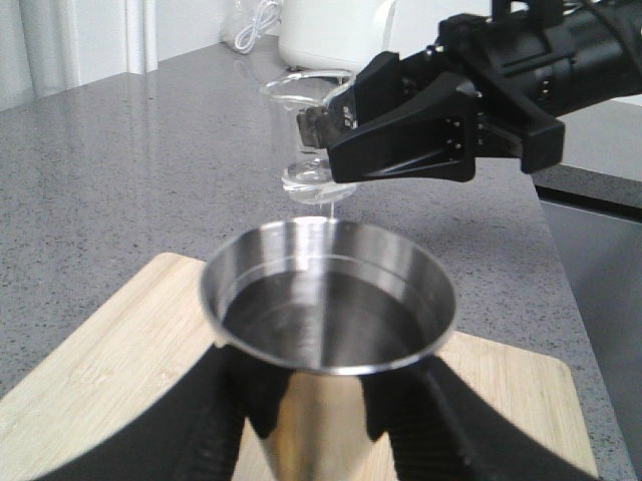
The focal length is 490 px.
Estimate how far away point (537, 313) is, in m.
0.39
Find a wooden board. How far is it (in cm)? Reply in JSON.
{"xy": [147, 335], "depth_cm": 28.1}
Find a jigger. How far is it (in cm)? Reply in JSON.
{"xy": [328, 310], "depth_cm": 11.6}
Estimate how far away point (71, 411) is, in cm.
23.1
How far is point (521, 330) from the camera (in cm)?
36.5
